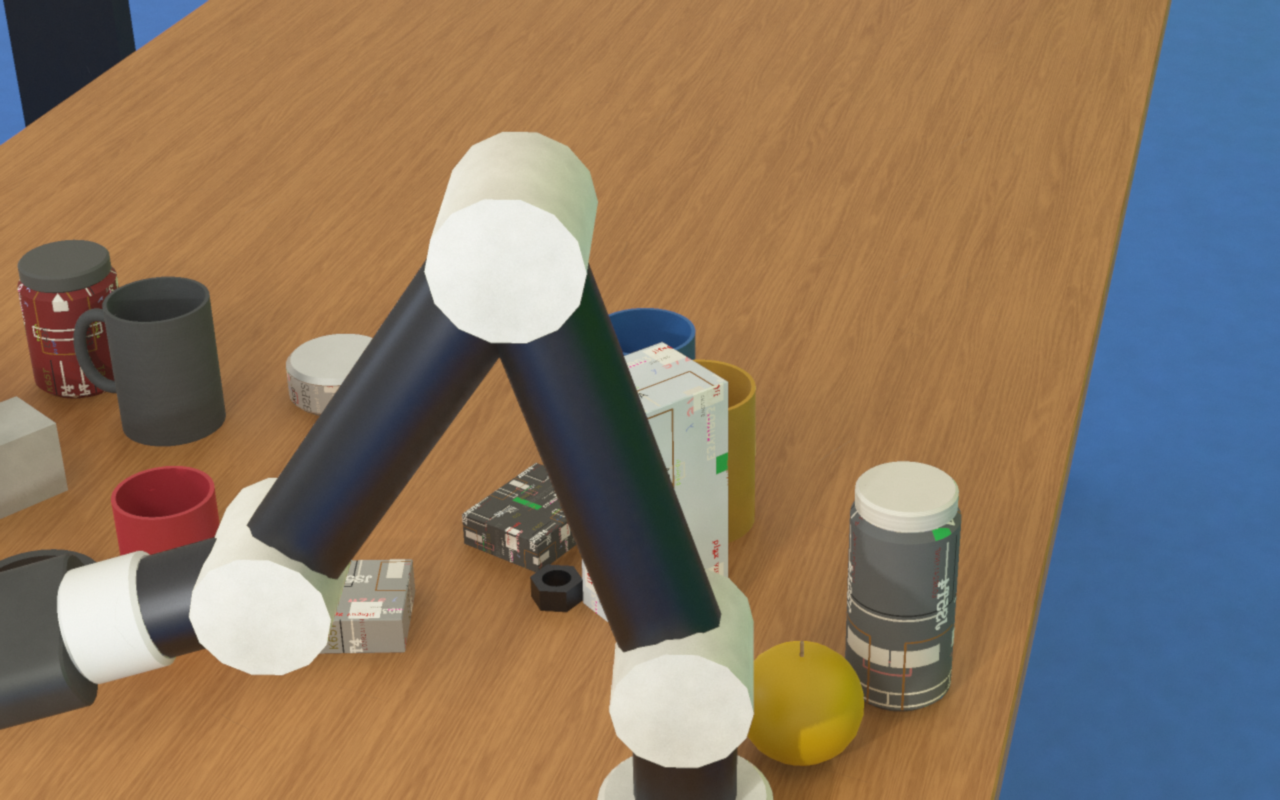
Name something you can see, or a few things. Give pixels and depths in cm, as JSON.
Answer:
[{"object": "nut", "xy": [556, 588], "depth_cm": 142.0}, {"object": "box", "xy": [520, 522], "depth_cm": 147.5}]

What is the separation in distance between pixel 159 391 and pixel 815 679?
0.624 m

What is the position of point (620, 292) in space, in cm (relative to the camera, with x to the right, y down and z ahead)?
(-1.7, -9.6, 185.1)

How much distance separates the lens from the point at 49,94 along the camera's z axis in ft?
11.789

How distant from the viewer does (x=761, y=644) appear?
1.388m

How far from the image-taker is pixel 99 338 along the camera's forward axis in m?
1.680

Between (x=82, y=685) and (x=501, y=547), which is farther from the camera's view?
(x=501, y=547)

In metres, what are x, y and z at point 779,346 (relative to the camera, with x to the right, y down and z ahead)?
(0.118, -0.045, 1.756)

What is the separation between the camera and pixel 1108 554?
117.27 inches

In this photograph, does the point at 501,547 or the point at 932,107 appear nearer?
the point at 501,547

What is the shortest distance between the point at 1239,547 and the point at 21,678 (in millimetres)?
2200

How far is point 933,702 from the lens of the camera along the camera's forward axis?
1.319 m

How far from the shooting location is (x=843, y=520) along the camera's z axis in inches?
59.78

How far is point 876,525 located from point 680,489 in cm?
14.6

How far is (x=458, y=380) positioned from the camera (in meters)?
1.055

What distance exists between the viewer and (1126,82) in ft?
7.461

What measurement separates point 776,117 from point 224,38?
696mm

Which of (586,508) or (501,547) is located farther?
(501,547)
